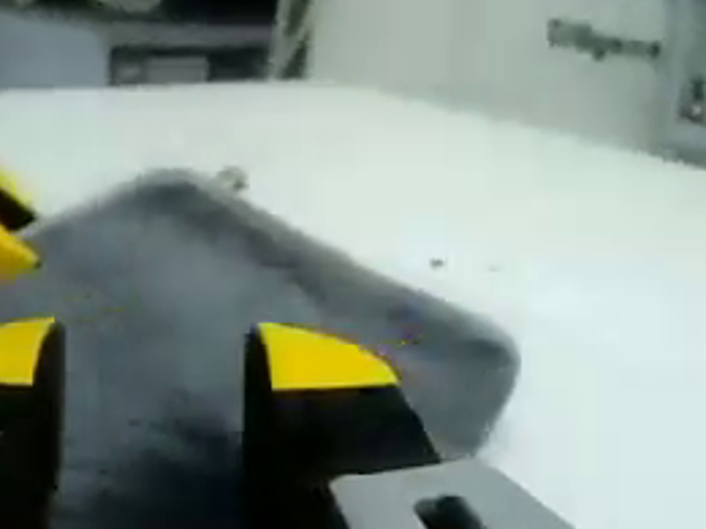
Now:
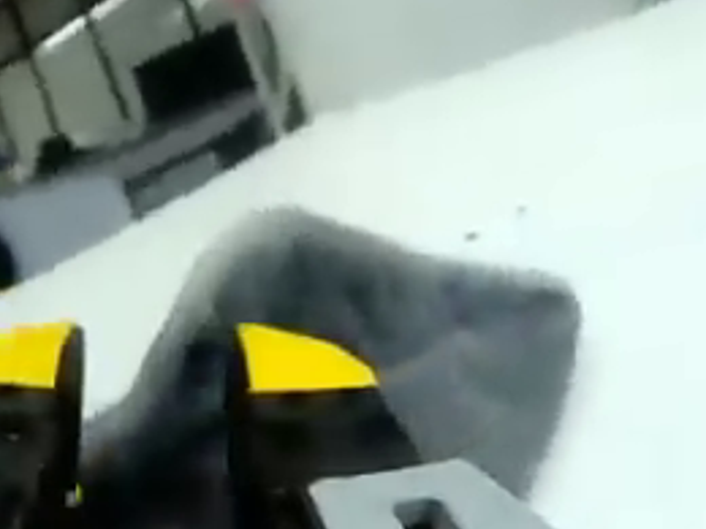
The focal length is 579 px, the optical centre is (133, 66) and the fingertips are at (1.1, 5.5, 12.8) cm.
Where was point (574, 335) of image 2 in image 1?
[506, 395]
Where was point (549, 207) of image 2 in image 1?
[521, 273]
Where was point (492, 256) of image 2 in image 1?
[452, 294]
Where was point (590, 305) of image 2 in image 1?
[525, 376]
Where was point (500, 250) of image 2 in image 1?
[462, 291]
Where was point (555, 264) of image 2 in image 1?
[508, 323]
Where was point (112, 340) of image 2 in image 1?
[46, 186]
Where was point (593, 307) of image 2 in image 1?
[526, 380]
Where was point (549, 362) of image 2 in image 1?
[474, 417]
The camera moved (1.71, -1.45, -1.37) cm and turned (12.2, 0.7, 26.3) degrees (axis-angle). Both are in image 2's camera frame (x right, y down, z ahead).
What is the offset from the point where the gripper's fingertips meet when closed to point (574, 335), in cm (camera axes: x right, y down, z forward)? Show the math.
In image 1: (506, 395)
Lens distortion: too large to triangulate
Depth ~ 14.3 cm
Right of the camera ~ 15.6 cm
Down from the camera ~ 9.5 cm
From the fingertips = (right, down, depth) - fingertips = (15.6, 9.5, 14.3) - (1.1, 5.5, 12.8) = (14.5, 4.0, 1.5) cm
Between the fingers? no
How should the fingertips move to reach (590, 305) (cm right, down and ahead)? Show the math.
In image 1: (525, 376)
Lens distortion: too large to triangulate
Depth ~ 15.8 cm
Right of the camera ~ 17.8 cm
Down from the camera ~ 9.3 cm
From the fingertips = (right, down, depth) - fingertips = (17.8, 9.3, 15.8) - (1.1, 5.5, 12.8) = (16.7, 3.8, 3.0) cm
Between the fingers? no
